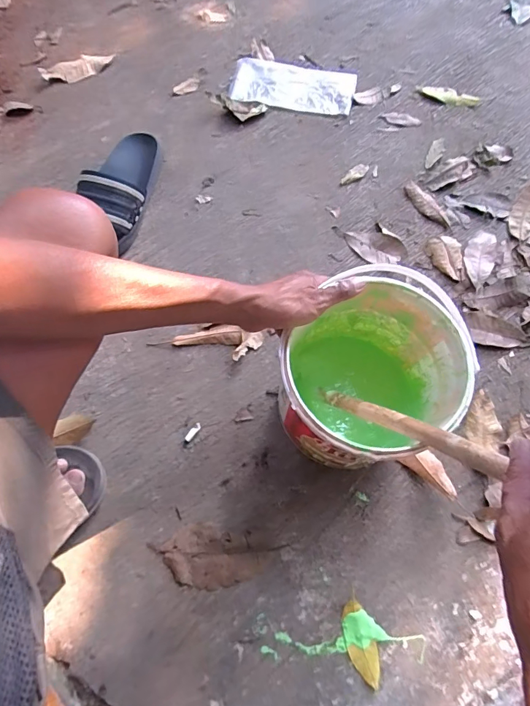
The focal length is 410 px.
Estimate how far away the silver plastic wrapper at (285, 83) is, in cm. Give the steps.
Edge pixels: (231, 79), (353, 98)
Real size ≈ 24.1 cm
Size in pixels = √((353 - 231)² + (98 - 79)²) = 123 px
Distance from the camera = focal length × real size / size in pixels = 410 × 24.1 / 123 = 80.3 cm
